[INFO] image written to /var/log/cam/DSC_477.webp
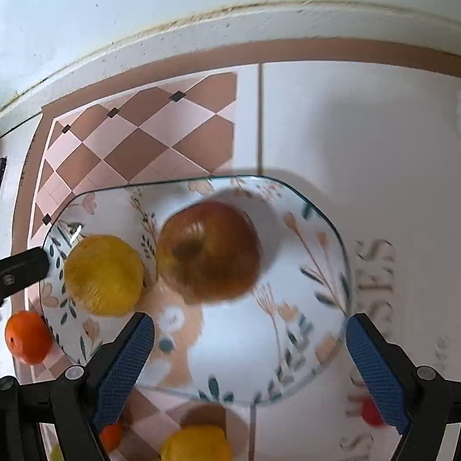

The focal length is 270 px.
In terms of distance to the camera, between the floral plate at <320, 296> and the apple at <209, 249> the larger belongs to the floral plate.
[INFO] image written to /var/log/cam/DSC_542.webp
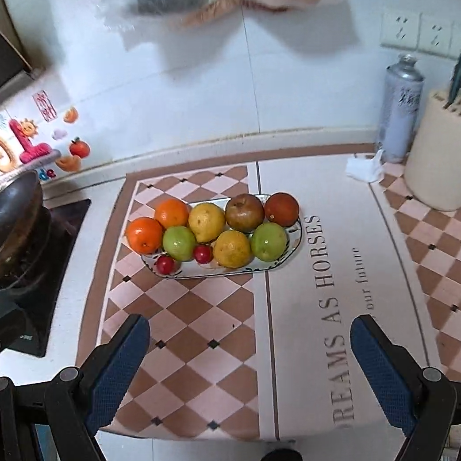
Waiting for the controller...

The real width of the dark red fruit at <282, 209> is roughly 5.6 cm.
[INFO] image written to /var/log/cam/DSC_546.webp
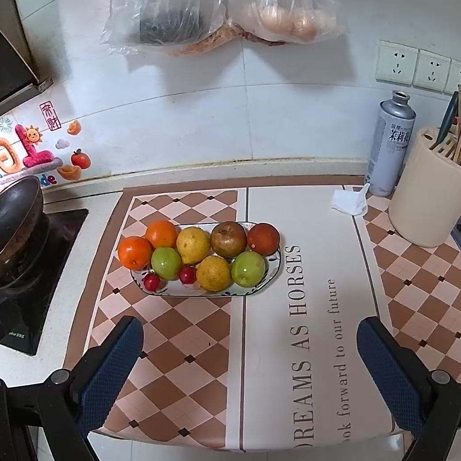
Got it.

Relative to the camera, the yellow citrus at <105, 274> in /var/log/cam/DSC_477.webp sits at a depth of 16.5 cm.
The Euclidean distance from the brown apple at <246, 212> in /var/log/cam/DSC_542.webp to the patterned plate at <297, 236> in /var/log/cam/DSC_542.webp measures 9.0 cm.
